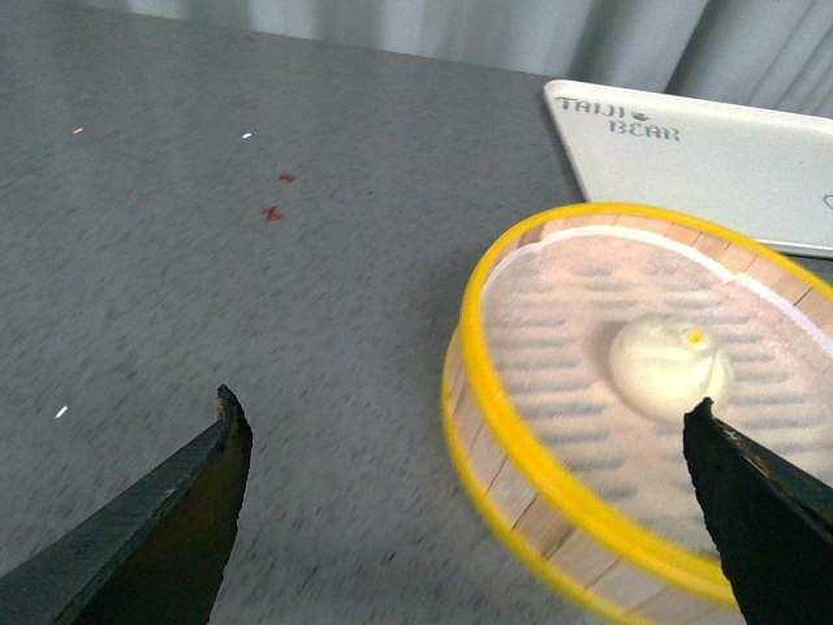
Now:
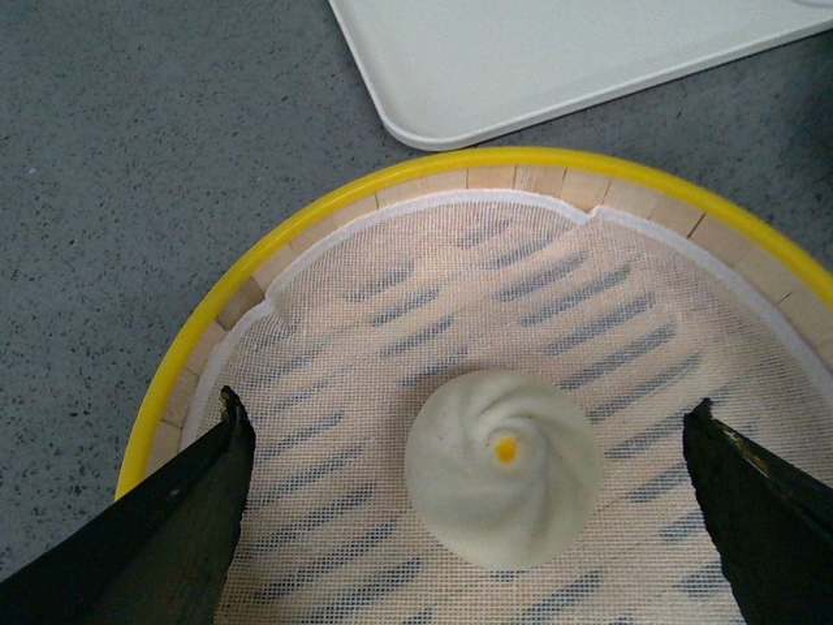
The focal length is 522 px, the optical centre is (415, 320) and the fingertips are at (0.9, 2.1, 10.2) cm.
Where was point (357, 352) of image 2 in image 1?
[576, 297]
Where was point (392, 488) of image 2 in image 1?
[591, 367]
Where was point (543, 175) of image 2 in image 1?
[714, 243]
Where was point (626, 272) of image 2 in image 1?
[747, 319]
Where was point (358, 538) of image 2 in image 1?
[568, 383]
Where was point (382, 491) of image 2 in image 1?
[585, 366]
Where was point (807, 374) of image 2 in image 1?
out of view
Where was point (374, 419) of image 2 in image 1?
[583, 331]
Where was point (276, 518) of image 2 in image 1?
[517, 356]
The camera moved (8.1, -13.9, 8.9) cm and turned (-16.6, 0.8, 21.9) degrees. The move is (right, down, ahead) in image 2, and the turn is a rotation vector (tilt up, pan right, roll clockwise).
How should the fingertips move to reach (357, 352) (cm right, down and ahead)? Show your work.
Match in image 1: (576, 297)
Lens distortion: small
Without the rotation = (576, 297) rotated by (16.6, -0.8, -21.9) degrees = (528, 80)
Disparity in y = 80 - 352 = -272 px
Pixels from centre = 80 - 320 = -240 px
Depth = (focal length × move down - pixels from centre × move ahead) / disparity = (522 × (-13.9) - (-240) × 8.9) / (-272) = (-7255.8 - (-2136)) / (-272) = -5119.8 / (-272) = 18.8 cm
Right of the camera = (x - centre x) × depth / focal length = (357 - 415) × 18.8 / 522 = -2.1 cm
Down from the camera = (y - centre y) × depth / focal length = (352 - 320) × 18.8 / 522 = 1.2 cm
From the fingertips = (right, down, depth) - fingertips = (-2.1, 1.2, 18.8) - (0.9, 2.1, 10.2) = (-3.0, -0.9, 8.6) cm
If I closed now, would that point be between the fingertips? no
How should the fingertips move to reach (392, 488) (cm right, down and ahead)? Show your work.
Match in image 1: (591, 367)
Lens distortion: small
Without the rotation = (591, 367) rotated by (16.6, -0.8, -21.9) degrees = (565, 147)
Disparity in y = 147 - 488 = -341 px
Pixels from centre = 147 - 320 = -173 px
Depth = (focal length × move down - pixels from centre × move ahead) / disparity = (522 × (-13.9) - (-173) × 8.9) / (-341) = (-7255.8 - (-1539.7)) / (-341) = -5716.1 / (-341) = 16.8 cm
Right of the camera = (x - centre x) × depth / focal length = (392 - 415) × 16.8 / 522 = -0.7 cm
Down from the camera = (y - centre y) × depth / focal length = (488 - 320) × 16.8 / 522 = 5.4 cm
From the fingertips = (right, down, depth) - fingertips = (-0.7, 5.4, 16.8) - (0.9, 2.1, 10.2) = (-1.6, 3.3, 6.6) cm
If I closed now, would that point be between the fingertips? no
